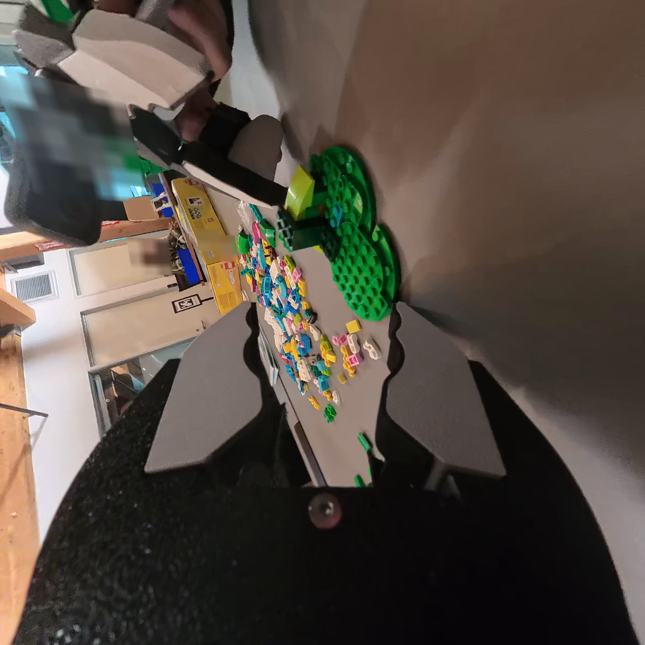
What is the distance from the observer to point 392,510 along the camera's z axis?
1.95 inches

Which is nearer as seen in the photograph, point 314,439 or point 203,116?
point 203,116

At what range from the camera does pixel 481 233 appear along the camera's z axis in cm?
9.2

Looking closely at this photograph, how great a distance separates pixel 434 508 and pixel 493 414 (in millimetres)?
35

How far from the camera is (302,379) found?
366 millimetres

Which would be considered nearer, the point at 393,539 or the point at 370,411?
the point at 393,539

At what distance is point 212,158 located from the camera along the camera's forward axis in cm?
17.6

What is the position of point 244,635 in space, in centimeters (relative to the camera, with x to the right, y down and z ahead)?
(-1.1, 4.3, 3.7)

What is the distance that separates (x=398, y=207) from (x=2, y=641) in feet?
15.367

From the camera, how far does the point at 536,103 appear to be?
0.068 m

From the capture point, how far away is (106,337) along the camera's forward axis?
3.904 metres

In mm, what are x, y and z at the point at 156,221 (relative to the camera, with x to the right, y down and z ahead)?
(-2027, -1229, 3295)

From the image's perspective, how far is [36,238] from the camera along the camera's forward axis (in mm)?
2903

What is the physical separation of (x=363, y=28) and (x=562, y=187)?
0.324ft

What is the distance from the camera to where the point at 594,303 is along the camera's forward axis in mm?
71

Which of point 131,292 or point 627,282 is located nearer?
point 627,282

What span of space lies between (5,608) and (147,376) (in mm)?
2335
